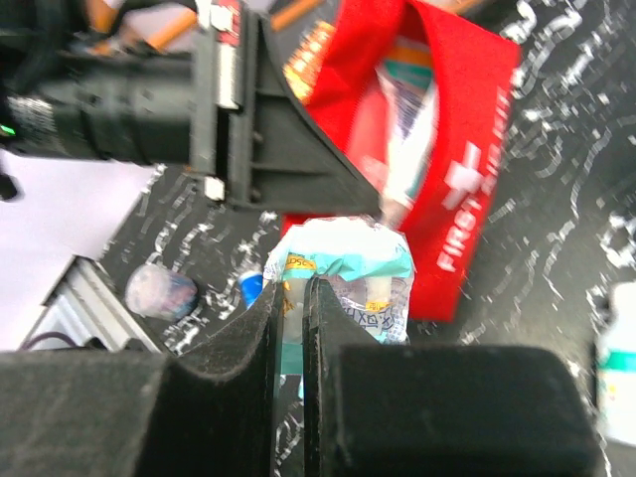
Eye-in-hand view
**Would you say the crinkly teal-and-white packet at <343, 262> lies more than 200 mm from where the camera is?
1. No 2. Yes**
1

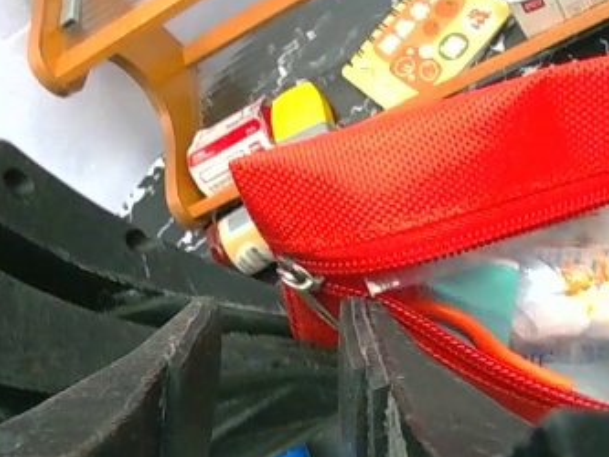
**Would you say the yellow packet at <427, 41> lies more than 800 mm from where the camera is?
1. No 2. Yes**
1

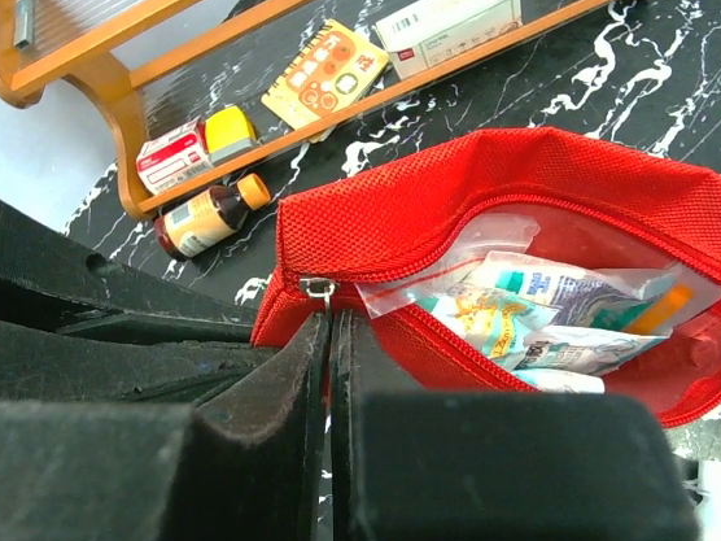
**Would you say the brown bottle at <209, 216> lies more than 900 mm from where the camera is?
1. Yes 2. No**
2

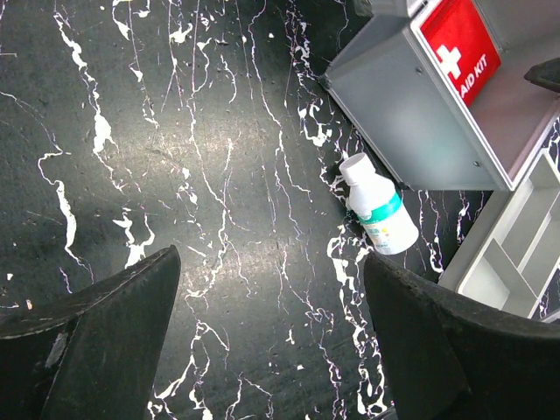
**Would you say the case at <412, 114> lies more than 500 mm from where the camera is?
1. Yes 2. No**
2

